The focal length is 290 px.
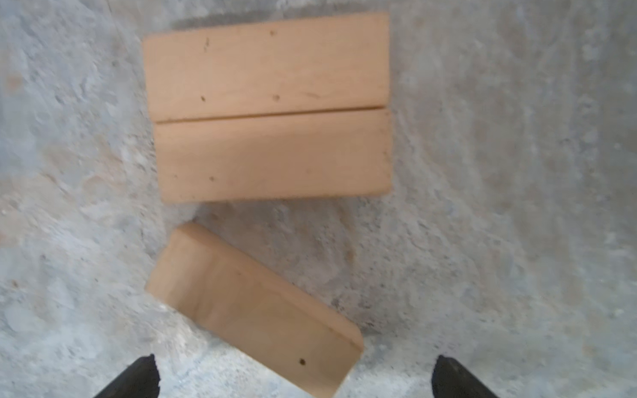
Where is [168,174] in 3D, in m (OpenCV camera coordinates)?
(-0.049, -0.007, 0.090)

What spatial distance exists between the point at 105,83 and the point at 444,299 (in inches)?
5.74

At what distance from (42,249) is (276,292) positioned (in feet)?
0.32

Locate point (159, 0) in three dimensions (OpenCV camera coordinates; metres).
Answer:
(-0.056, -0.064, 0.098)

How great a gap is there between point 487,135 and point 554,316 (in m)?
0.07

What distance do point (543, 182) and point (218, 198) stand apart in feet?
0.37

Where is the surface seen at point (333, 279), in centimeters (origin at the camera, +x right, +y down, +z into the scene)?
(0.5, 2.9, 11.0)

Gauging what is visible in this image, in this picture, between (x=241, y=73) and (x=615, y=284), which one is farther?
(x=615, y=284)

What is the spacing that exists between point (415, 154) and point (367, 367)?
0.08 meters

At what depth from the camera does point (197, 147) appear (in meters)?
0.09

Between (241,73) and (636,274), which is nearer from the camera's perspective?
(241,73)

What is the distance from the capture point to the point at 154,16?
9.9 centimetres

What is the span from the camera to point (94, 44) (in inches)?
3.89

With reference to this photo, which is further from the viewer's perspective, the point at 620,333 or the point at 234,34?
the point at 620,333

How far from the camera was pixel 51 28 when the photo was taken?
98 millimetres

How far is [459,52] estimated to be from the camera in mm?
103

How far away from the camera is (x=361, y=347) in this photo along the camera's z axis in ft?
0.32

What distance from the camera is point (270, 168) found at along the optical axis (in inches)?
3.56

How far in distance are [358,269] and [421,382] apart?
0.05 metres

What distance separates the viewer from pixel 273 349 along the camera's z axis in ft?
0.32

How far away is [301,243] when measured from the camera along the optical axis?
0.11 m
